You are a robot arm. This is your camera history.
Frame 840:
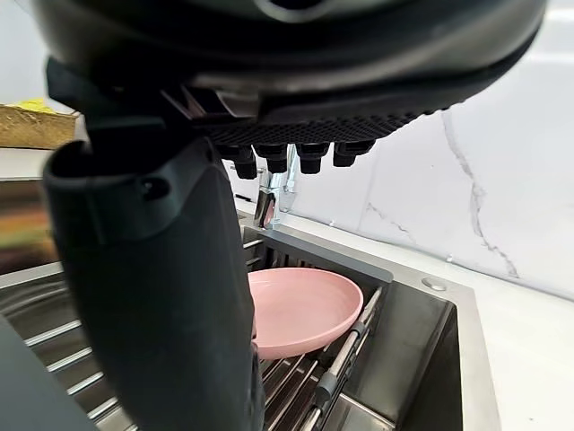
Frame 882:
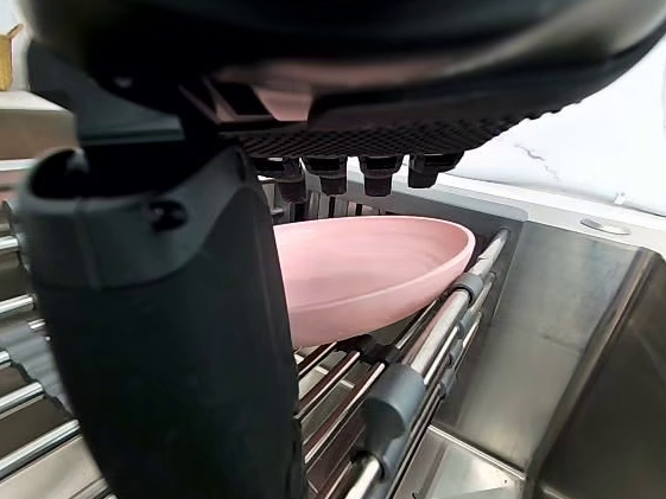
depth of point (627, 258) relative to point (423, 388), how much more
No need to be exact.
by 103 mm
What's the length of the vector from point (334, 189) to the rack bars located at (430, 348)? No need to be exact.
Estimated: 84 mm.
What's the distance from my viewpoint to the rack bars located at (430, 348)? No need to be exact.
Maybe 116 mm.
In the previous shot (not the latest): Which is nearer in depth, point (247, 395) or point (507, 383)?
Point (247, 395), I think.
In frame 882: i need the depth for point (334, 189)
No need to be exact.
About 165 mm.
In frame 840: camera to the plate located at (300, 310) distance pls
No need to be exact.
It's 353 mm away.
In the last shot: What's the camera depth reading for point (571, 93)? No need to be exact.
57 mm from the camera.
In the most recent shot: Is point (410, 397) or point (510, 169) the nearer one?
Point (410, 397).
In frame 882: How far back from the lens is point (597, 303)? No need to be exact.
Approximately 227 mm.
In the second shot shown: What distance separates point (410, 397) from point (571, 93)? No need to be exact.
Looks like 83 mm.
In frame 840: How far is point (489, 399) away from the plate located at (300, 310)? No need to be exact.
Estimated: 205 mm.
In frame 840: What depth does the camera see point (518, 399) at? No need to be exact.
Roughly 221 mm from the viewpoint.
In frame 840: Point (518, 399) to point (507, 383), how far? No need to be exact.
Roughly 16 mm.
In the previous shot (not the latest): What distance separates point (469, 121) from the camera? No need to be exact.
Looks like 418 mm.
